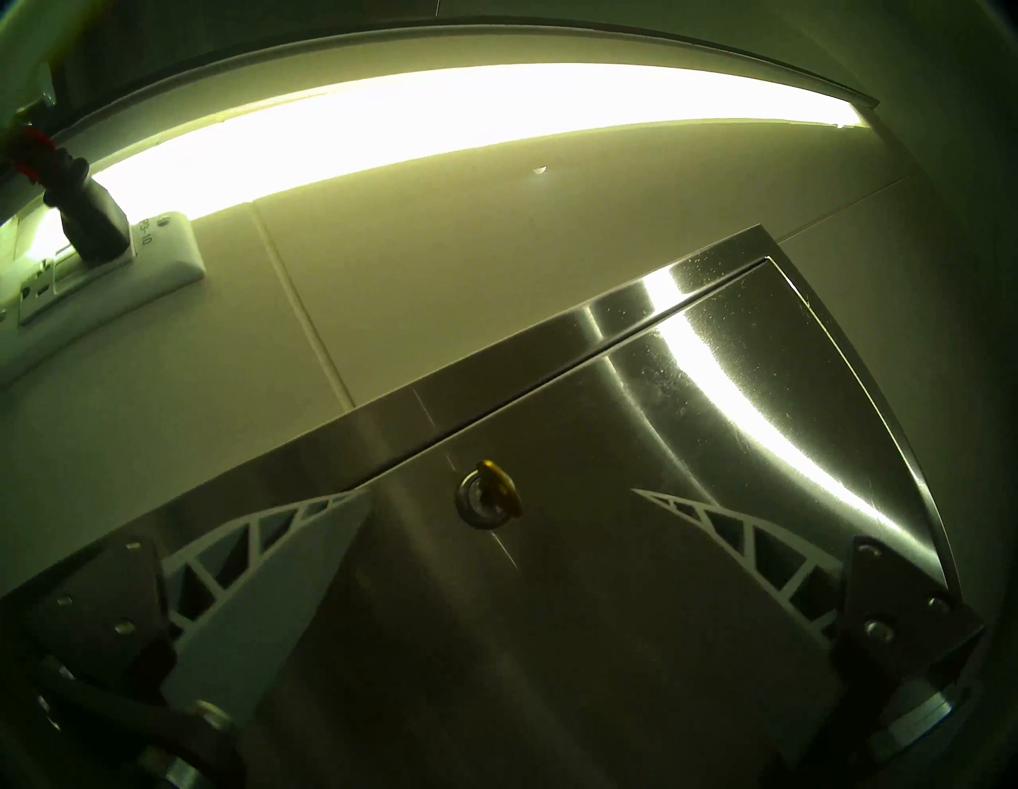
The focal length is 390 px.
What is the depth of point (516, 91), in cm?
23.0
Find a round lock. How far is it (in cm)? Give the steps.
Location: (480, 504)
Edges: (465, 477), (508, 520)
Span in the image = sqrt((508 - 465)^2 + (520 - 477)^2) = 61 px
Physical span: about 2.2 cm
Distance from the camera = focal length * physical span / span in the image = 390 * 2.2 / 61 = 14.1 cm
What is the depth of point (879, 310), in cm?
28.6
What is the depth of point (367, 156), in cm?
19.7
